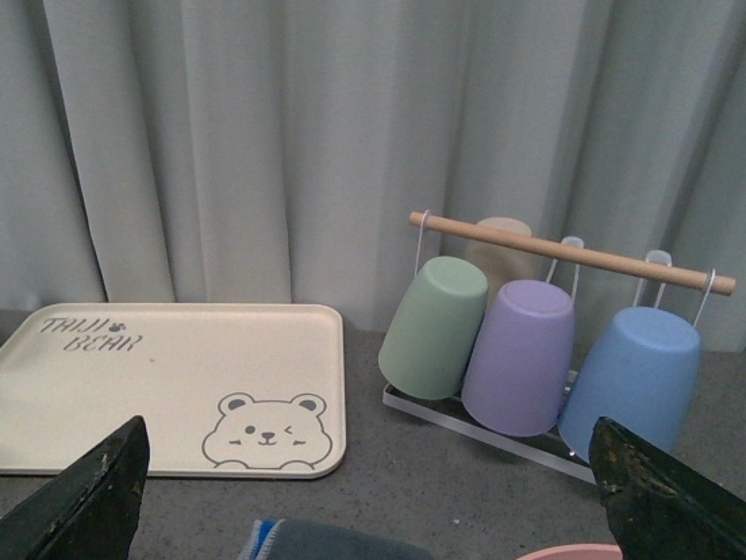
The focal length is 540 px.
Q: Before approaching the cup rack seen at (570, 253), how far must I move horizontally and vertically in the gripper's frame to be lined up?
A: right: 8 inches, down: 4 inches
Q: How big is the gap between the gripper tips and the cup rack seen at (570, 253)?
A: 16 inches
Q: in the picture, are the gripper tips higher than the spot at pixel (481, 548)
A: yes
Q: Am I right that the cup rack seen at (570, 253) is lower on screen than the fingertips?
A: no
